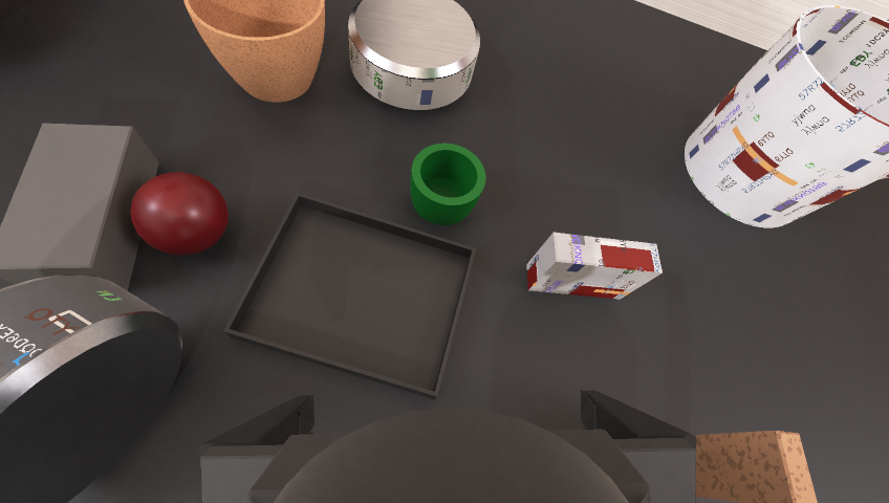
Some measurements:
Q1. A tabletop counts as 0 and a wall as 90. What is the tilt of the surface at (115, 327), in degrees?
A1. about 64°

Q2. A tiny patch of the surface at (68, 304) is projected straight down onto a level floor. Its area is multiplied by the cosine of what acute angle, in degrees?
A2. about 45°

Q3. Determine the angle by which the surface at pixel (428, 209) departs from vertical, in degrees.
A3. about 4°

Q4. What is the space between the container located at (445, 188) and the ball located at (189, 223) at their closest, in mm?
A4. about 94 mm

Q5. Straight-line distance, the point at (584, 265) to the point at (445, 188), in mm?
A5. about 97 mm

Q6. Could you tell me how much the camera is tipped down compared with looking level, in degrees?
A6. about 63°

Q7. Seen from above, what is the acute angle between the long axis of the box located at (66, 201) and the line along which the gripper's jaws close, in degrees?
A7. about 86°

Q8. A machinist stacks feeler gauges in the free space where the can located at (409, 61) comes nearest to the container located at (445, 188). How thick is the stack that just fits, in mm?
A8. about 46 mm

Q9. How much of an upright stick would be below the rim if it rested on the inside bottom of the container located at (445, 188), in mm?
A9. about 24 mm

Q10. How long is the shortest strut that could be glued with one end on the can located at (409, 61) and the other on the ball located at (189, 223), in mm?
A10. about 115 mm

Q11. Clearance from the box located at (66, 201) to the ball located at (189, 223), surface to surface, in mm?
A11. about 6 mm

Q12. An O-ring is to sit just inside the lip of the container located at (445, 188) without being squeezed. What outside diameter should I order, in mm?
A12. about 32 mm

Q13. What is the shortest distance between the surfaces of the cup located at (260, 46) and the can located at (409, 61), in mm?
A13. about 15 mm

